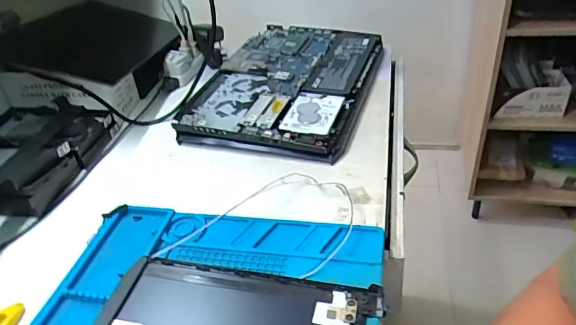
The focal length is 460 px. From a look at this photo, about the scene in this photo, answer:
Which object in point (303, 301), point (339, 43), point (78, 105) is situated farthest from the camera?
point (339, 43)

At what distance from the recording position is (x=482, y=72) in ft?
4.340

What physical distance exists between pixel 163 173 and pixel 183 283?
240mm

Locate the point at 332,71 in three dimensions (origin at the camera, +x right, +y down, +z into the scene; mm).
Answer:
(73, -149, 756)

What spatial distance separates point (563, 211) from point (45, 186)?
145.1 cm

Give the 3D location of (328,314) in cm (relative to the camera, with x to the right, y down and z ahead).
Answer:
(3.6, 13.6, 41.4)

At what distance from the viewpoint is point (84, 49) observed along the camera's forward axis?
0.852 m

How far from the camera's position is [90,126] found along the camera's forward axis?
0.694 meters

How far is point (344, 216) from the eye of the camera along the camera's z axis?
0.524m

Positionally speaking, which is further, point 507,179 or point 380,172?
point 507,179

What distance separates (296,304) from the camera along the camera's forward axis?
422 millimetres

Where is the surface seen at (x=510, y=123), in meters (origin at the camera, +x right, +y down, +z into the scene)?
(0.604, -0.107, 1.249)

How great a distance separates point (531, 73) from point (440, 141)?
2.205ft

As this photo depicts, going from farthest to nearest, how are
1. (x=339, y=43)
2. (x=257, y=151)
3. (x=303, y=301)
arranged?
(x=339, y=43), (x=257, y=151), (x=303, y=301)

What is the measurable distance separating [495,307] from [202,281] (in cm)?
101.0

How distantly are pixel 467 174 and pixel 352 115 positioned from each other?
103.5 cm

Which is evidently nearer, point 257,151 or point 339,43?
point 257,151

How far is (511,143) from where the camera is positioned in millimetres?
1387

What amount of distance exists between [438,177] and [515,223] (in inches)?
11.99

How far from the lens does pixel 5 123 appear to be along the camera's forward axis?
0.779 metres

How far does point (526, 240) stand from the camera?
1.423 m

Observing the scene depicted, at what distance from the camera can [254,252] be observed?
0.489m
